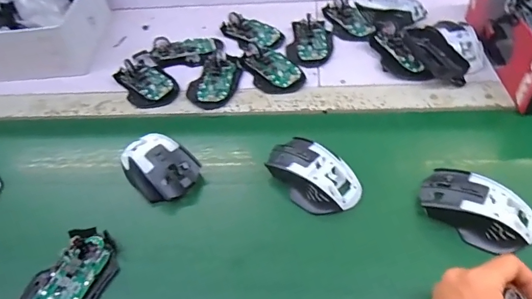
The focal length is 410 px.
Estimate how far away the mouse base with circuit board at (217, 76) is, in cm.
60.8
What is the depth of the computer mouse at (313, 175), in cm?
47.1
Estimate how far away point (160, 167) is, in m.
0.478
